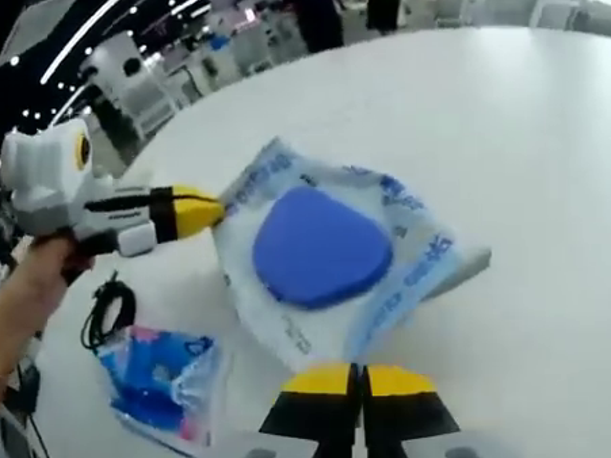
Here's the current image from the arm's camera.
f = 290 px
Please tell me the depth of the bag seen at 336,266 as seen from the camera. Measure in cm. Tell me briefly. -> Depth: 15.8 cm.
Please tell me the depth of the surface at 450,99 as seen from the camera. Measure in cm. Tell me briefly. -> Depth: 35.9 cm.
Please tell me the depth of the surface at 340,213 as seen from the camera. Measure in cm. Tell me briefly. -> Depth: 18.3 cm.
